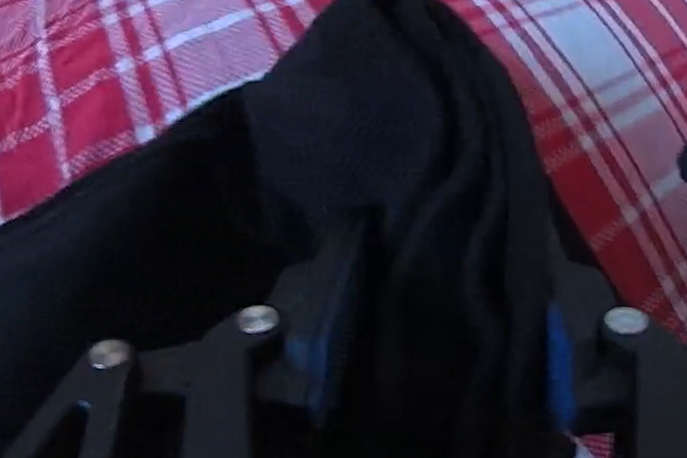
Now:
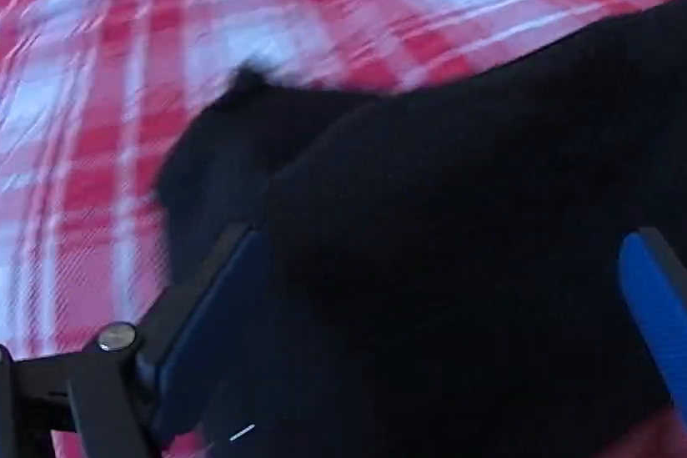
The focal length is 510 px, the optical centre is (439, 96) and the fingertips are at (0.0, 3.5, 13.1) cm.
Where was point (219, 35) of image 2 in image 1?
out of view
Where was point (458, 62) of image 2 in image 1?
[106, 90]
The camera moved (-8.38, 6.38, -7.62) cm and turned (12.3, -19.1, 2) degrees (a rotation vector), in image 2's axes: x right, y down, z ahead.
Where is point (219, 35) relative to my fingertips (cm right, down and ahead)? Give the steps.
In image 1: out of view, so can't triangulate
Depth ≈ 32.9 cm
Right of the camera ≈ -15.3 cm
Down from the camera ≈ -4.2 cm
From the fingertips = (right, down, depth) - fingertips = (-15.3, -4.2, 32.9) - (0.0, 3.5, 13.1) = (-15.3, -7.7, 19.8) cm
Is that point where the fingertips would close? no
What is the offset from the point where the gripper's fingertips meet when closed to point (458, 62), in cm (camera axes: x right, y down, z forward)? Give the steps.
In image 1: (106, 90)
Lens distortion: too large to triangulate
Depth ≈ 29.5 cm
Right of the camera = (x - centre x) × depth / focal length = (458 - 439) × 29.5 / 510 = 1.1 cm
Down from the camera = (y - centre y) × depth / focal length = (62 - 96) × 29.5 / 510 = -2.0 cm
From the fingertips = (right, down, depth) - fingertips = (1.1, -2.0, 29.5) - (0.0, 3.5, 13.1) = (1.1, -5.5, 16.4) cm
Is that point where the fingertips would close? no
